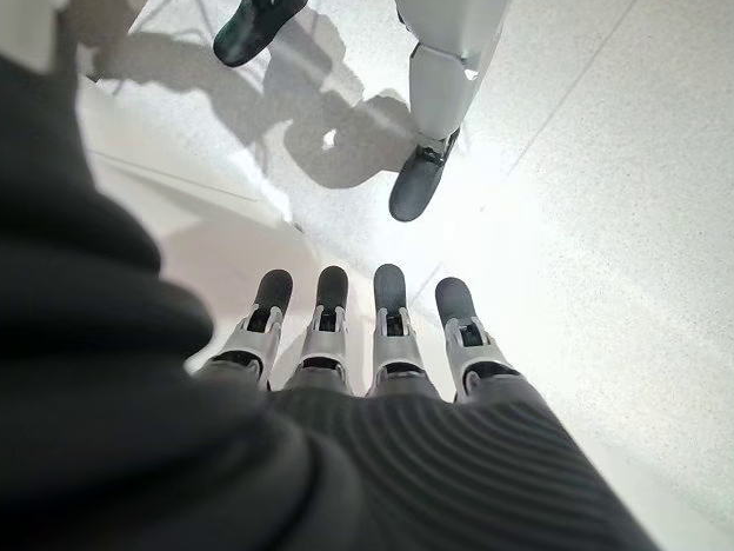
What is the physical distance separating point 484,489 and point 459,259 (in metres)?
0.569

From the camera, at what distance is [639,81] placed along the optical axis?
1.855 ft

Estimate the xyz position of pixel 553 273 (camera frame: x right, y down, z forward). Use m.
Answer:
(0.300, -0.001, 0.599)

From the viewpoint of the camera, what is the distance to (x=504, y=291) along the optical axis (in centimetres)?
60.3

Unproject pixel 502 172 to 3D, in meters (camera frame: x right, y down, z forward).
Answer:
(0.215, -0.163, 0.588)

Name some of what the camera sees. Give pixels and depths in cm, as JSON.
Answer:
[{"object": "floor", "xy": [604, 171], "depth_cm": 58.2}]

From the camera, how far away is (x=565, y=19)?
0.562m

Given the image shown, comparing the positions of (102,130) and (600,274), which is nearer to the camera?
(102,130)

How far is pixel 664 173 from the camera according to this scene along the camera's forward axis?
57.8 centimetres

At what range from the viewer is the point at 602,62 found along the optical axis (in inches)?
22.27

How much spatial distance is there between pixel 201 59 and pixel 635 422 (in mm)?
939

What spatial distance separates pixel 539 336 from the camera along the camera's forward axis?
0.607 meters

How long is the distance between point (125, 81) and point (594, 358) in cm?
91.9

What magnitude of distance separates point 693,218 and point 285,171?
646mm

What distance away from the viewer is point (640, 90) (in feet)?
1.859

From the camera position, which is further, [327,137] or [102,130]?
[327,137]

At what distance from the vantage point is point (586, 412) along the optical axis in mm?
613

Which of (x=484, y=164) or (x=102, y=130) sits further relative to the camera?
(x=484, y=164)
